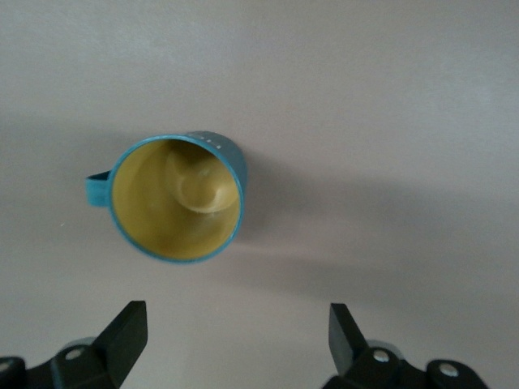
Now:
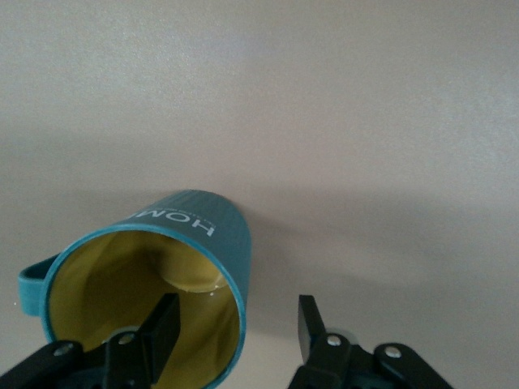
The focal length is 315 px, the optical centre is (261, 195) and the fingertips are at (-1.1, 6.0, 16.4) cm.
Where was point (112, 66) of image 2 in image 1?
[137, 32]
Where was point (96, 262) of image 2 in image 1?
[140, 169]
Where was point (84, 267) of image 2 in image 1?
[132, 172]
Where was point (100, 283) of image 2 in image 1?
[137, 191]
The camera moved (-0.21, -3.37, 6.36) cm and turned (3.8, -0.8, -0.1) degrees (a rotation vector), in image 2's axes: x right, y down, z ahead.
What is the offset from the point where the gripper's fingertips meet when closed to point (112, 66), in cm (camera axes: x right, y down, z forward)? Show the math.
Same point in image 1: (137, 32)
Lens distortion: small
With the camera's turn undone = (137, 32) rotated by (-3.8, 0.8, 0.1) degrees = (146, 58)
Parallax in x = 146 − 112 = 34 px
Pixels from centre = 146 − 261 = -115 px
Depth = (focal length × move right − pixels from centre × move ahead) / parallax = (315 × (-0.21) − (-115) × 6.36) / 34 = (-66.15 − (-731.4)) / 34 = 665.25 / 34 = 19.6 cm
Right of the camera = (x − centre x) × depth / focal length = (112 − 261) × 19.6 / 315 = -9.3 cm
Down from the camera = (y − centre y) × depth / focal length = (66 − 195) × 19.6 / 315 = -8.0 cm
Offset = (right, down, depth) − fingertips = (-9.3, -8.0, 19.6) − (-1.1, 6.0, 16.4) = (-8.2, -14.0, 3.2) cm
Between the fingers? no
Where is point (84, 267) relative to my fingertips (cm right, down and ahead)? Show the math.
Same point in image 1: (132, 172)
Lens distortion: small
With the camera's turn undone = (132, 172) rotated by (-3.8, 0.8, 0.1) degrees = (137, 193)
Parallax in y = 193 − 267 = -74 px
Pixels from centre = 193 − 195 = -2 px
Depth = (focal length × move down − pixels from centre × move ahead) / parallax = (315 × (-3.37) − (-2) × 6.36) / (-74) = (-1061.55 − (-12.72)) / (-74) = -1048.83 / (-74) = 14.2 cm
Right of the camera = (x − centre x) × depth / focal length = (84 − 261) × 14.2 / 315 = -8.0 cm
Down from the camera = (y − centre y) × depth / focal length = (267 − 195) × 14.2 / 315 = 3.2 cm
Offset = (right, down, depth) − fingertips = (-8.0, 3.2, 14.2) − (-1.1, 6.0, 16.4) = (-6.9, -2.8, -2.2) cm
Between the fingers? no
